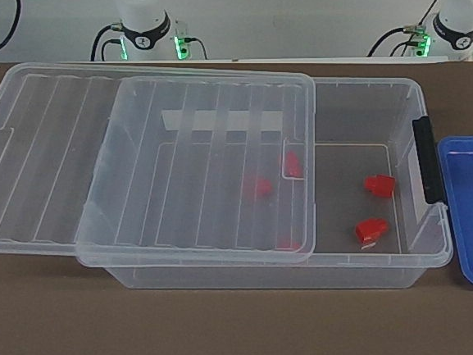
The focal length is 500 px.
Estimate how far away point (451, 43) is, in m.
1.318
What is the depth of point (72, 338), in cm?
85.4
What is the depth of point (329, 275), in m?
0.922
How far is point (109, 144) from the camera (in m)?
0.872
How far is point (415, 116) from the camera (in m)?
0.957
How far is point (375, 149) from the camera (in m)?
1.099
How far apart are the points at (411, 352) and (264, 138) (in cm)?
44.2
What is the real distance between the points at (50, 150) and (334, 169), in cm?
54.1
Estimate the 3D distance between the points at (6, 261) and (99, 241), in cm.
29.2
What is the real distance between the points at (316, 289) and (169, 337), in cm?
26.6
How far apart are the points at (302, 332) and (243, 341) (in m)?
0.100
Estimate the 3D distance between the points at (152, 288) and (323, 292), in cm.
30.7
